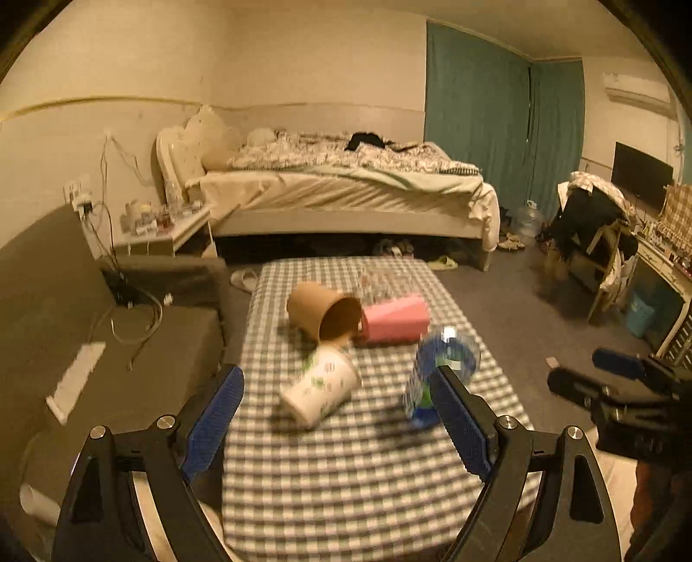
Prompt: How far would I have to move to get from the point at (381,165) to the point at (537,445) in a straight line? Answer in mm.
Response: 1569 mm.

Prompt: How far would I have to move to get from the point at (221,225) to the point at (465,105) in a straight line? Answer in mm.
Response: 2938 mm.

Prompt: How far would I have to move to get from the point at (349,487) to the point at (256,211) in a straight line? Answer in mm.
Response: 1431 mm.

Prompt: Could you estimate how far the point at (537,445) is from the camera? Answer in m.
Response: 0.056 m.

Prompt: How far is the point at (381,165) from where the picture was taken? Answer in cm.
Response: 139.0 cm.

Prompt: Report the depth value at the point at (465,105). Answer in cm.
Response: 223.2 cm.

